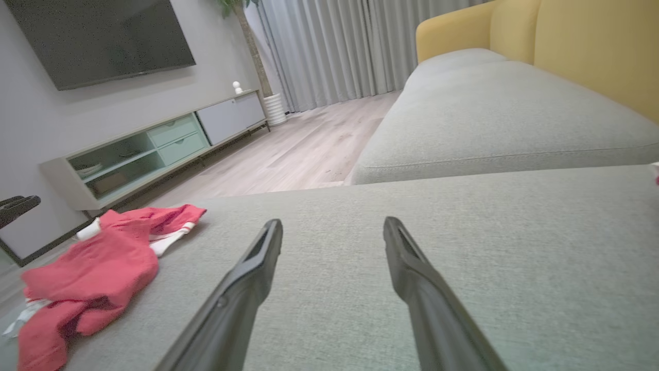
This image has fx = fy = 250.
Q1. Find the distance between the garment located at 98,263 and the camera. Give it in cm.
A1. ~30.1 cm

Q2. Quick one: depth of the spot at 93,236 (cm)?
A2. ~31.7 cm

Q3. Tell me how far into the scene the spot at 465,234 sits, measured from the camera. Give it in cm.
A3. ~22.5 cm

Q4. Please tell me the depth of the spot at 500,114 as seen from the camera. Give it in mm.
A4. ~518 mm

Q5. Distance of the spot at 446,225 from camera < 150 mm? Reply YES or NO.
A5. NO

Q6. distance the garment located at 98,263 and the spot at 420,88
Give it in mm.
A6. ~1087 mm

